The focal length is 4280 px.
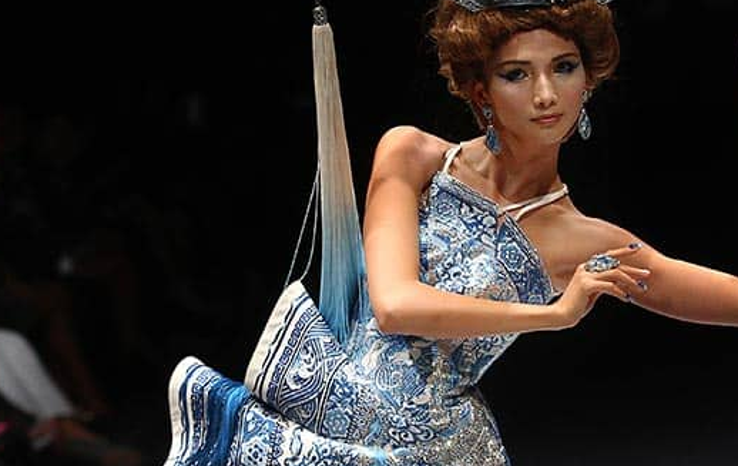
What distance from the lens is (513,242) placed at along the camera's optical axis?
21.3 feet

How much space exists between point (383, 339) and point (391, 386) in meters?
0.09

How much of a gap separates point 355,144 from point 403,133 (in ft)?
1.59

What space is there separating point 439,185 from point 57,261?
807 cm

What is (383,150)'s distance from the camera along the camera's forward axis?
21.5 feet

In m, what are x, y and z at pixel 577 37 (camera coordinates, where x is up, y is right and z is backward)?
(0.29, 0.31, -6.37)

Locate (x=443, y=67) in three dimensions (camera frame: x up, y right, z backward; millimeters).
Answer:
(253, 114, -6562)

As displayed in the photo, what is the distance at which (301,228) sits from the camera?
23.1 feet

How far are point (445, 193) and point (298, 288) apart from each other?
1.11 ft

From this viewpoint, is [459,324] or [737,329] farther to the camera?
[737,329]

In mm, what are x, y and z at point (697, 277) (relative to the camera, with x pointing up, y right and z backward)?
(-67, 500, -6538)

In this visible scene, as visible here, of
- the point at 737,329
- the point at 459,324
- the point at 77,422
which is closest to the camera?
the point at 459,324

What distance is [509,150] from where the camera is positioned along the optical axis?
650cm

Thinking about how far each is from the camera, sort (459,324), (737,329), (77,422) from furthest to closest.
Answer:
1. (737,329)
2. (77,422)
3. (459,324)

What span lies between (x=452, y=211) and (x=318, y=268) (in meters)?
0.87

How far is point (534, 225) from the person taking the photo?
6560 millimetres

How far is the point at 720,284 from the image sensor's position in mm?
6519

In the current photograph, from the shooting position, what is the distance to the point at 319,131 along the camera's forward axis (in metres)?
6.58

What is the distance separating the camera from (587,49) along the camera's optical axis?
21.0ft

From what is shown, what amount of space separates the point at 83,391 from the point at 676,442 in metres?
2.32

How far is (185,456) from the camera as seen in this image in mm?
6578

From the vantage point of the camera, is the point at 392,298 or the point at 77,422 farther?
the point at 77,422
